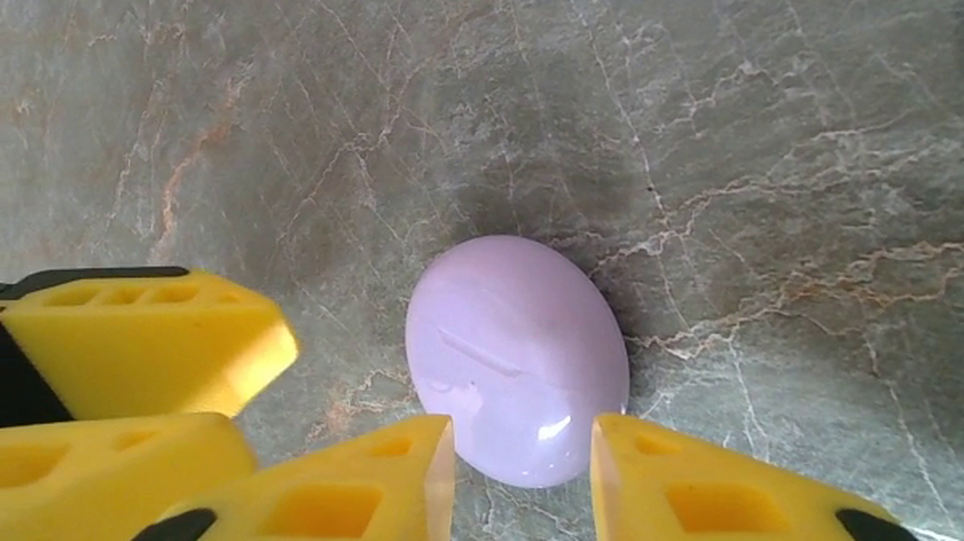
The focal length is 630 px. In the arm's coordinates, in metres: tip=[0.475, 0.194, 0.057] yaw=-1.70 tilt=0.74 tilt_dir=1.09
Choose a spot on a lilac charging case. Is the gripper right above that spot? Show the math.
Lilac charging case: pixel (516, 345)
Going straight down, the gripper lands at: (588, 396)
Error right in the picture ~ -0.012 m
Error up in the picture ~ 0.007 m
Picture right, in the arm's axes = (cos(yaw), sin(yaw)) = (cos(-1.70), sin(-1.70)) = (-0.129, -0.992)
Picture up, in the arm's axes = (-sin(yaw), cos(yaw)) = (0.992, -0.129)
Move = error right * picture right + error up * picture up = -0.012 * (-0.129, -0.992) + 0.007 * (0.992, -0.129) = (0.008, 0.011) m
Goal = tip + move = (0.475, 0.194) + (0.008, 0.011) = (0.483, 0.205) m
Distance to move = sqrt(0.008**2 + 0.011**2) = 0.014 m
Lined up (within 0.02 m)? 0.014 < 0.02, so yes
